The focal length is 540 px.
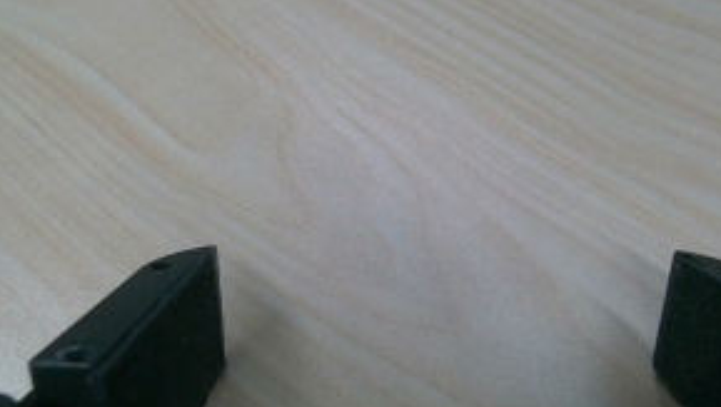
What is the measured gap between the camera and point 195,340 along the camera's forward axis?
3.11 inches

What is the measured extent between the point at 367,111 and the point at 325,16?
3.6 cm

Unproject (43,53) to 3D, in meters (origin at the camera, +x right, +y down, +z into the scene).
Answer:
(-0.082, -0.038, 0.145)

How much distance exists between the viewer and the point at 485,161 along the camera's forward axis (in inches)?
4.81

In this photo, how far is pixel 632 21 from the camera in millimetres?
146

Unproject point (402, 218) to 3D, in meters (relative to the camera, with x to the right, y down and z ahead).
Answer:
(0.009, 0.003, 0.115)

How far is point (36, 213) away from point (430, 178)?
85 mm

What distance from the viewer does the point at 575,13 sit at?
148mm

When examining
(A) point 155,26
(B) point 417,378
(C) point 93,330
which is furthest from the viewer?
(A) point 155,26

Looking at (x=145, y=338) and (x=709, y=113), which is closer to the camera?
(x=145, y=338)

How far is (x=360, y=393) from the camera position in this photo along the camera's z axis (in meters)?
0.096

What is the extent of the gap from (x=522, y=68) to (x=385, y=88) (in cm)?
3.5

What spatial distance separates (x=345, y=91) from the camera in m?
0.135

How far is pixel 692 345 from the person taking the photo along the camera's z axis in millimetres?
77

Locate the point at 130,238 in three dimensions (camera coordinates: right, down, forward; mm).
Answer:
(-48, 7, 115)

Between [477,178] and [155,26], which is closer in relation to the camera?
[477,178]

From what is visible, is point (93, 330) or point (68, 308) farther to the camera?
point (68, 308)

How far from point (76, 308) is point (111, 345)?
5.3 cm

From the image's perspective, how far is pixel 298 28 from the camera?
5.79 inches

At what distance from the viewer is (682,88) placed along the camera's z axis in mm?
132

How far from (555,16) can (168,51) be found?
0.103 metres

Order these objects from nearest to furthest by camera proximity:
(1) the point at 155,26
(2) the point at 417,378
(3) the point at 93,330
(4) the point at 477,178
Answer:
(3) the point at 93,330 → (2) the point at 417,378 → (4) the point at 477,178 → (1) the point at 155,26

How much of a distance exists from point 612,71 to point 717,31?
35mm
